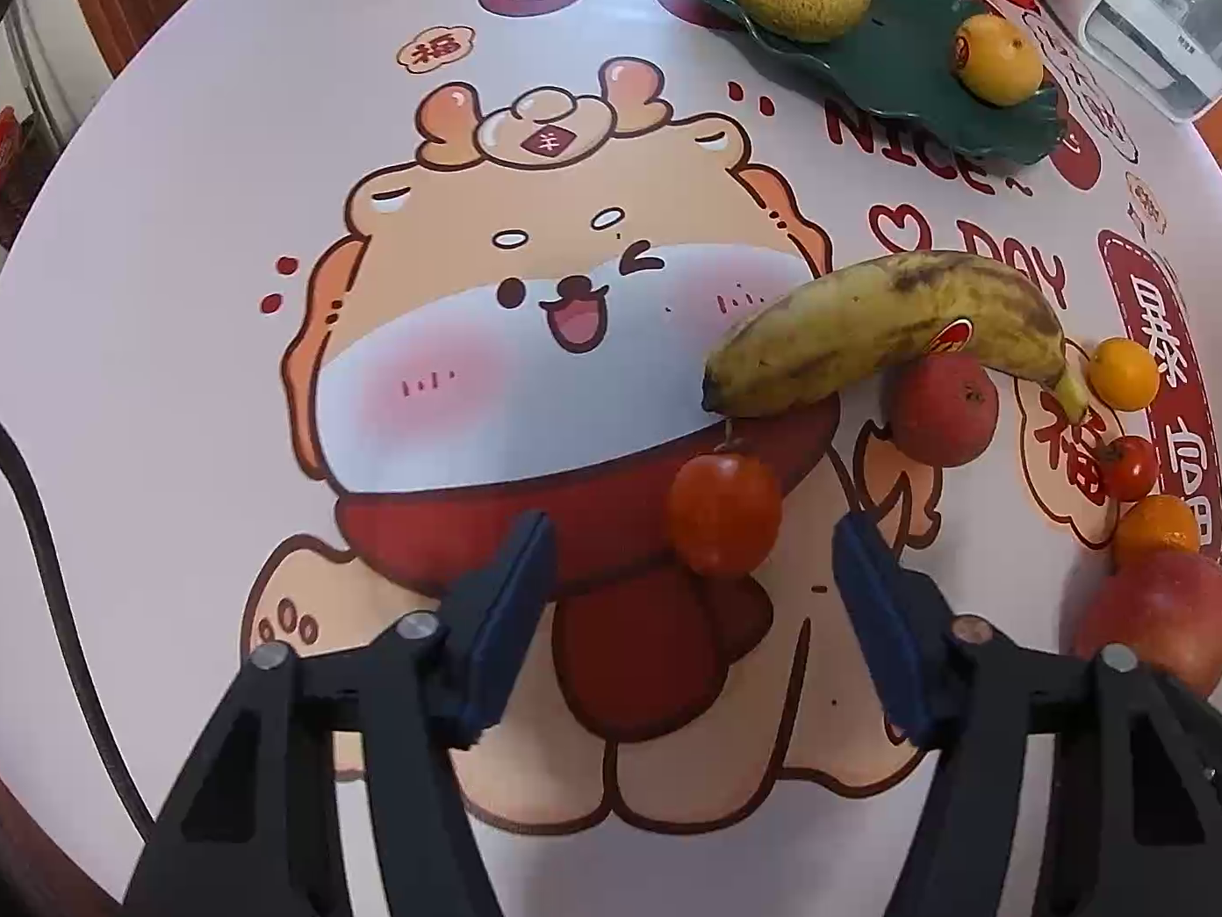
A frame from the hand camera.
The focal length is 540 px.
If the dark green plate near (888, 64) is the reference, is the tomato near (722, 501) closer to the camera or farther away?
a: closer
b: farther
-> a: closer
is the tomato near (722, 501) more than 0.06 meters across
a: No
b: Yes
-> a: No
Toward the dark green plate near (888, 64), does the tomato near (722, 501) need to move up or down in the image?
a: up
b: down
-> a: up
